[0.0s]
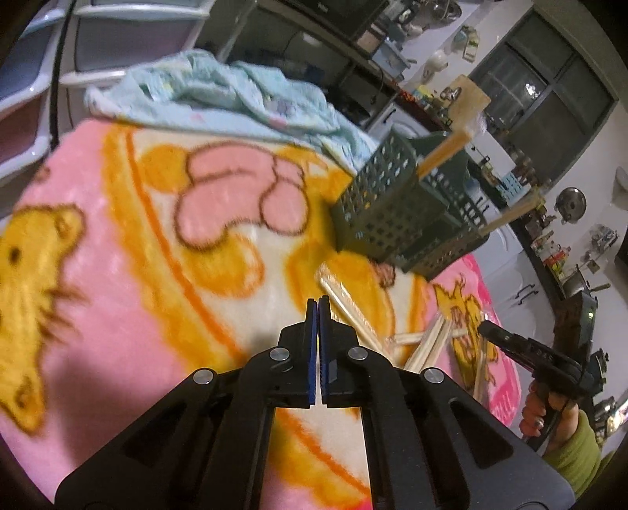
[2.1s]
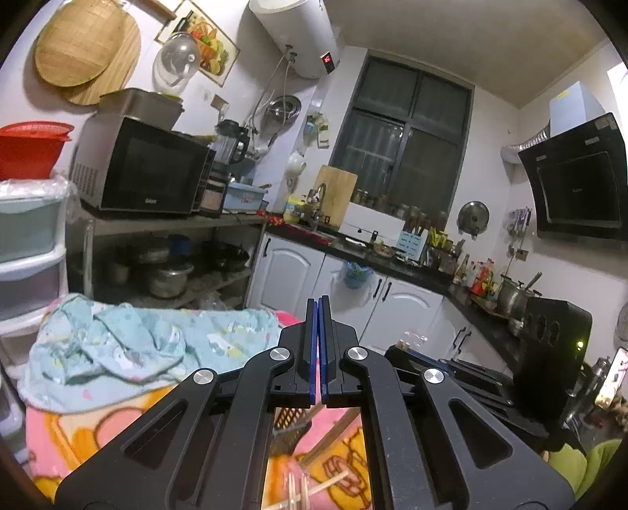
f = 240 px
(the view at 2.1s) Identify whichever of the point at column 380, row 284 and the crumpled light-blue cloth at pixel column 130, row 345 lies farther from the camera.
the point at column 380, row 284
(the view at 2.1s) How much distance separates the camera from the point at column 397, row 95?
190.4 cm
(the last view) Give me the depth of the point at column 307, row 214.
203.0 cm
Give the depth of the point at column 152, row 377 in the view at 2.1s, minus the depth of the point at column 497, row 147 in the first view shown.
-102.7 cm
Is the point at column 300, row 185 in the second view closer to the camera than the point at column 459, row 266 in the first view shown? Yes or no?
no
